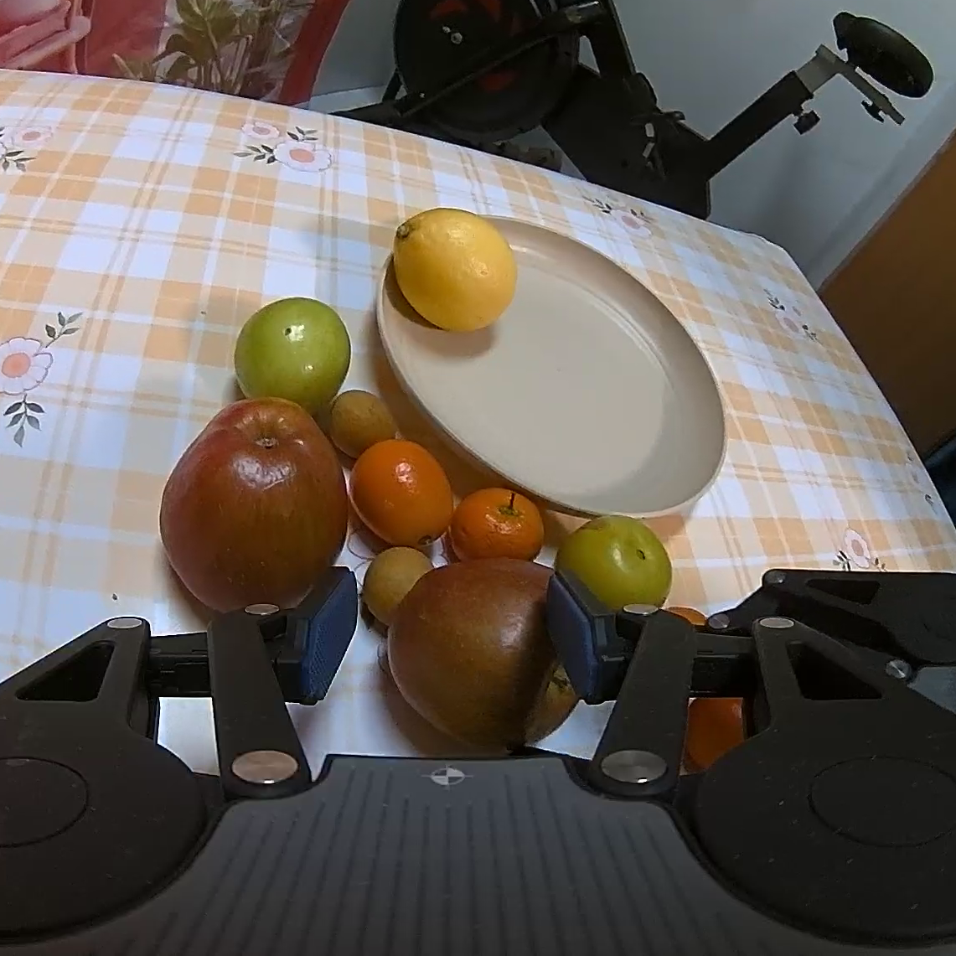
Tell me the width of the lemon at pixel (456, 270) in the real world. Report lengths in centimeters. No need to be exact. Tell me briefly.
Best guess: 6cm.

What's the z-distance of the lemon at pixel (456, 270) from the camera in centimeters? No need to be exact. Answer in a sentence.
It's 27cm away.

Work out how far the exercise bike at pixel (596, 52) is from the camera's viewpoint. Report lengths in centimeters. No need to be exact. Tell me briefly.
107cm, roughly.

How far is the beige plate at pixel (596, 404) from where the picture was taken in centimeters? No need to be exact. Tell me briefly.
Around 32cm.

